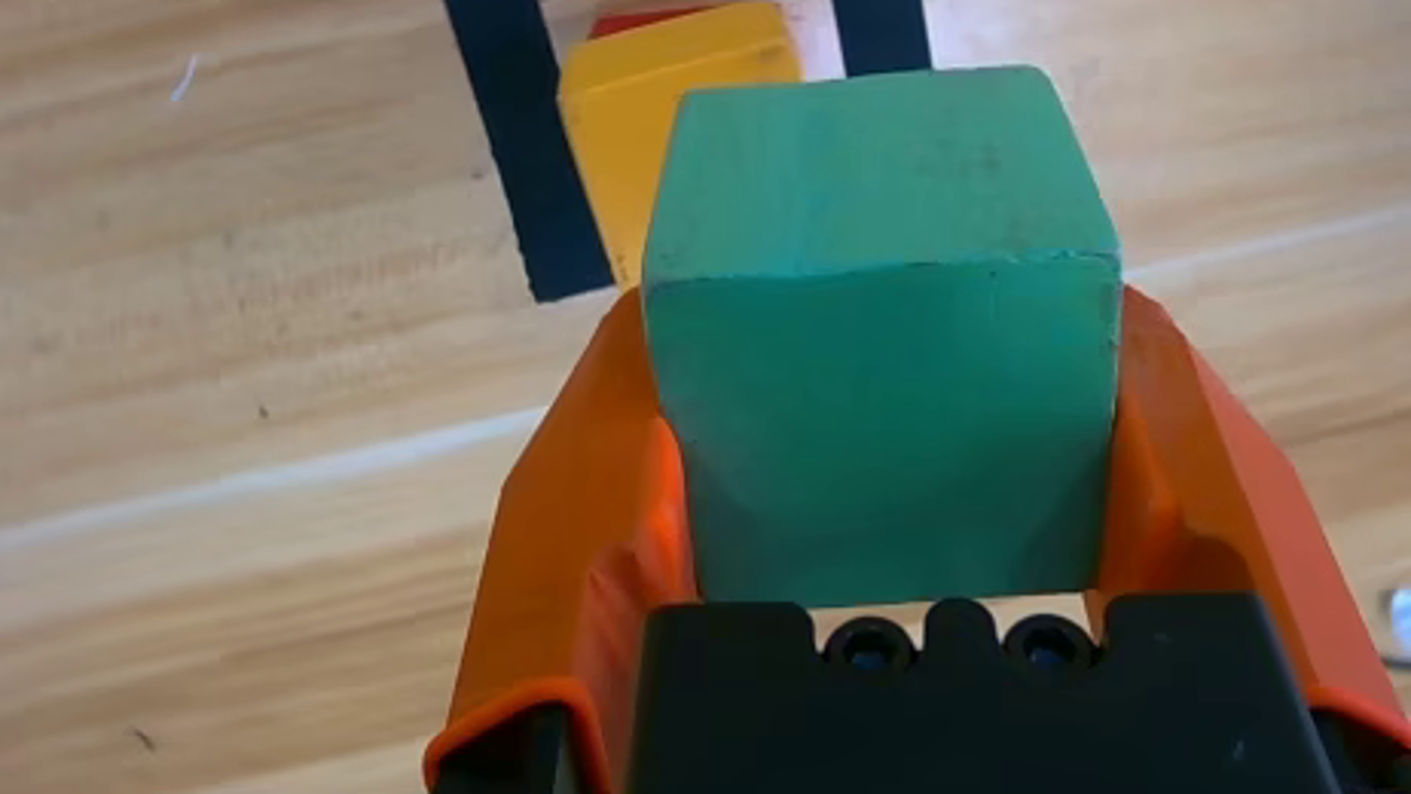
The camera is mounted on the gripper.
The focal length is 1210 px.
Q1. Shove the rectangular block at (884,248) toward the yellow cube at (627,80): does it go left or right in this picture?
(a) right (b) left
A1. (b)

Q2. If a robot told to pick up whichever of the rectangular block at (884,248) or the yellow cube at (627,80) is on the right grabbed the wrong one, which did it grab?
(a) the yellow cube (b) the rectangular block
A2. (a)

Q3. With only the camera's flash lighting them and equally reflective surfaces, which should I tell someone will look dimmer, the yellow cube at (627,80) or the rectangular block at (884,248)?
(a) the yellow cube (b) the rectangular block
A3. (a)

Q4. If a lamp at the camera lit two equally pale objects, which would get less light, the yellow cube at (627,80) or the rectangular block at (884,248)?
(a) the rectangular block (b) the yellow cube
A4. (b)

